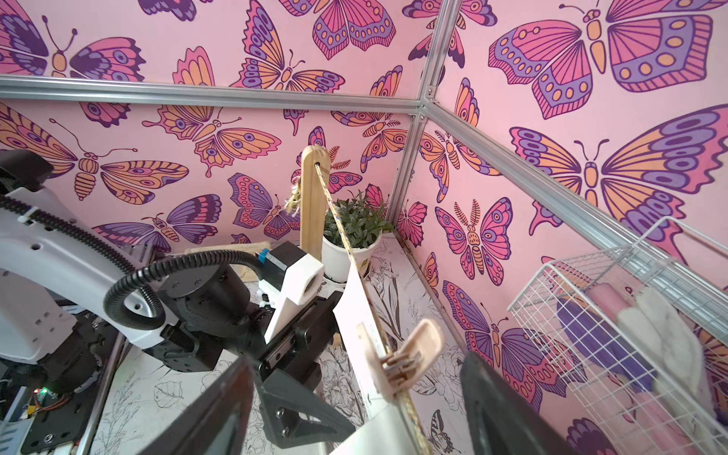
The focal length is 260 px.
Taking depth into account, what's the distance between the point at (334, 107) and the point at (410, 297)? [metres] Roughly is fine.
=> 0.50 metres
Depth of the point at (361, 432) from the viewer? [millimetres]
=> 130 millimetres
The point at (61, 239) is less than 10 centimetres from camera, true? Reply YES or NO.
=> NO
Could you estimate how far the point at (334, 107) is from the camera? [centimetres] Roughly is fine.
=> 62 centimetres
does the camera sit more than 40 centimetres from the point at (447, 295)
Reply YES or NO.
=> YES
